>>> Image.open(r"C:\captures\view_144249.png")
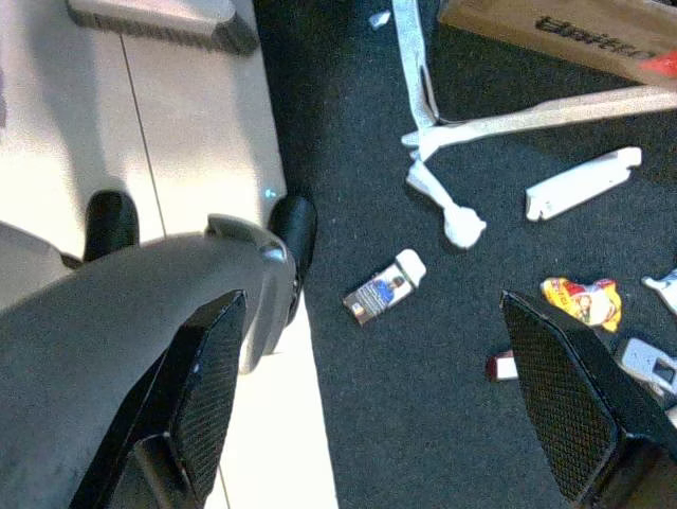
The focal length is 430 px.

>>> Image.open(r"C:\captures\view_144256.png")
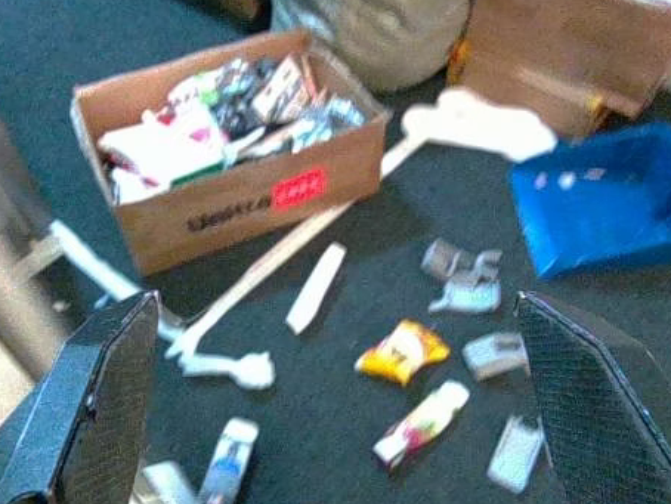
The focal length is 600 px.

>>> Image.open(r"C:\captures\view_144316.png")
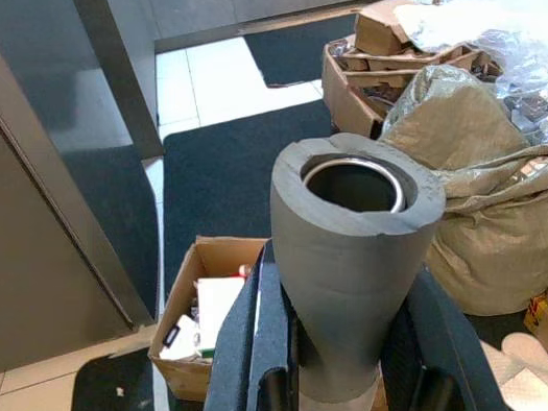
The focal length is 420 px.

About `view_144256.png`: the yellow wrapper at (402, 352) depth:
88.5 centimeters
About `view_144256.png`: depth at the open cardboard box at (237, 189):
95.3 centimeters
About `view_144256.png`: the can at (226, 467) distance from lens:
80.5 centimeters
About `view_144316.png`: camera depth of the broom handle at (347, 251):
7.1 centimeters
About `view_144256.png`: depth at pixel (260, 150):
103.1 centimeters
